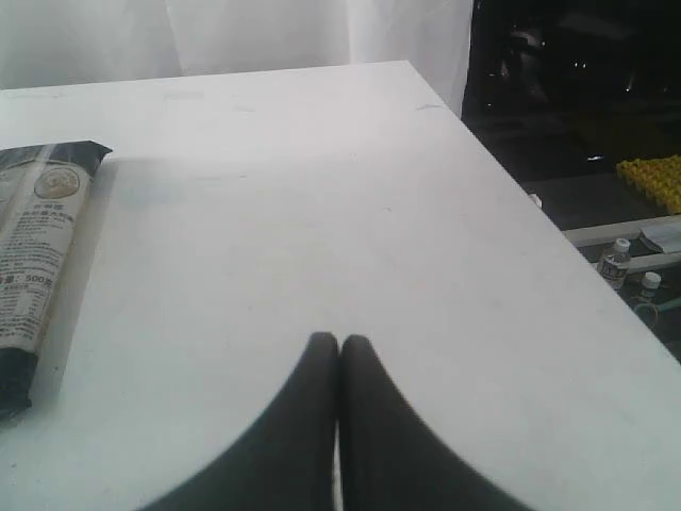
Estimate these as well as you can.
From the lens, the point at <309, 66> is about 79.8 centimeters away.
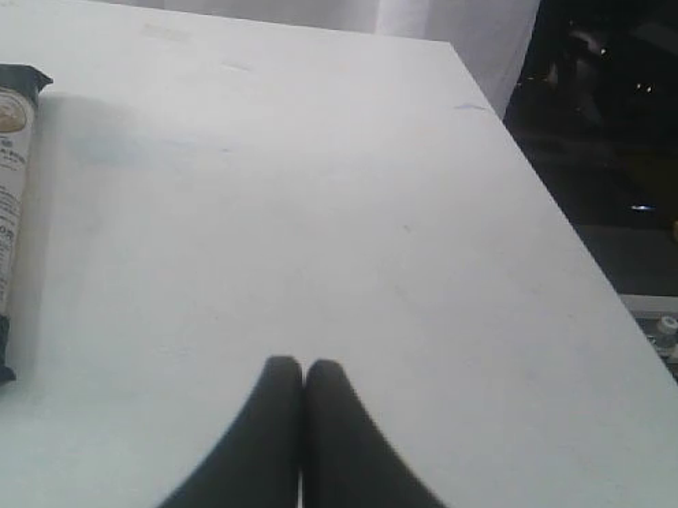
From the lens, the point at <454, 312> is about 38.7 centimeters away.
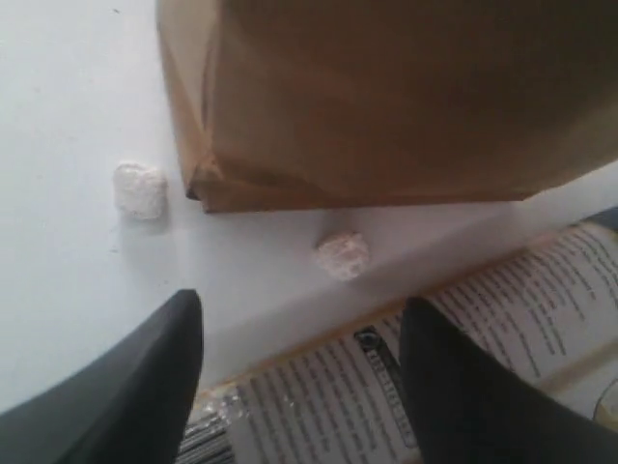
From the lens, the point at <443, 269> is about 19.6 centimeters away.
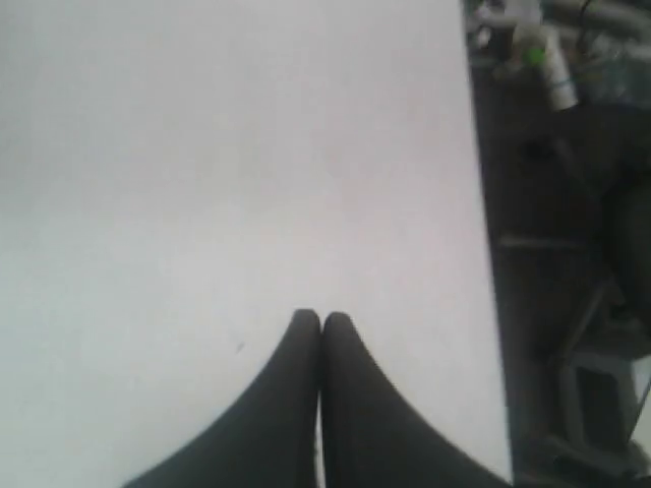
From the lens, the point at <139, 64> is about 30.6 centimeters away.
